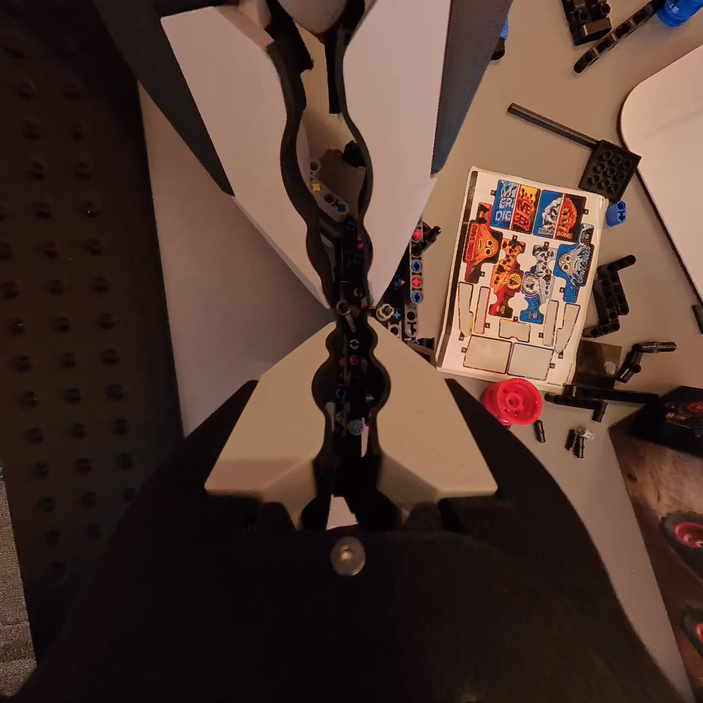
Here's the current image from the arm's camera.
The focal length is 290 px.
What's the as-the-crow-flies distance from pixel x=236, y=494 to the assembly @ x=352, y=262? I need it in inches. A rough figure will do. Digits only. 4
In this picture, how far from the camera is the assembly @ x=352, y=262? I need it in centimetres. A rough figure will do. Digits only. 15
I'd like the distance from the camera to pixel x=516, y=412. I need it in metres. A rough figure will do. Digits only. 0.20
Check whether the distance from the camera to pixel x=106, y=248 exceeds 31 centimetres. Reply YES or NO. NO
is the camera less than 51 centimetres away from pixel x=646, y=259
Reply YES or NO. YES
